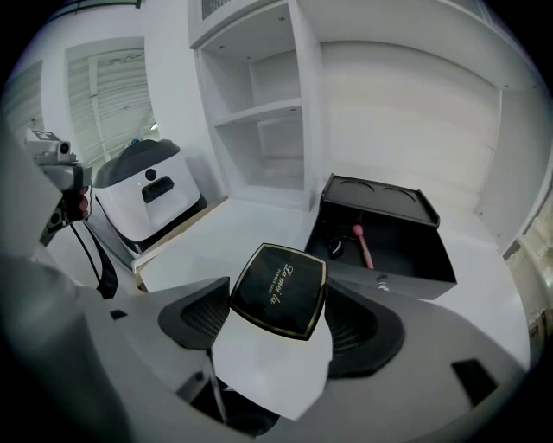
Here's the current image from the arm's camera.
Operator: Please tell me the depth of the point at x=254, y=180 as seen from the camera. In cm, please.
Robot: around 53.0 cm
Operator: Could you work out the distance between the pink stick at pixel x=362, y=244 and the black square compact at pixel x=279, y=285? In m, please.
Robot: around 0.197 m
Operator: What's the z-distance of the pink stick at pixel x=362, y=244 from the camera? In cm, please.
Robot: around 21.5 cm
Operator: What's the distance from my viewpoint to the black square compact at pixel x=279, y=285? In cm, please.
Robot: around 9.7 cm
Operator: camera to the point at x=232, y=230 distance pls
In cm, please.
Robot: around 31.8 cm
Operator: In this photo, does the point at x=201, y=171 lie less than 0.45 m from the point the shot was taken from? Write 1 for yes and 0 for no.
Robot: 0
